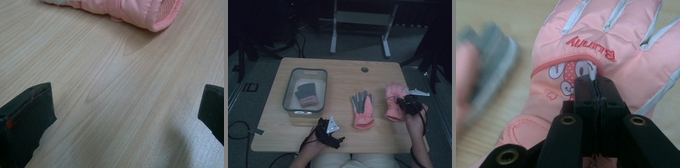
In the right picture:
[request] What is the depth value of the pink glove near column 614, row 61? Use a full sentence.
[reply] The camera sees the pink glove near column 614, row 61 at a depth of 136 mm.
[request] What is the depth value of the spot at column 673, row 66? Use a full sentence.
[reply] The camera sees the spot at column 673, row 66 at a depth of 128 mm.
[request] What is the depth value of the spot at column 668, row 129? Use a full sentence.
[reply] The camera sees the spot at column 668, row 129 at a depth of 203 mm.
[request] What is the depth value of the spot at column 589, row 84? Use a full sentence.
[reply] The camera sees the spot at column 589, row 84 at a depth of 109 mm.
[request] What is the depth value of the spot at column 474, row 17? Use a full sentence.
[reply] The camera sees the spot at column 474, row 17 at a depth of 293 mm.
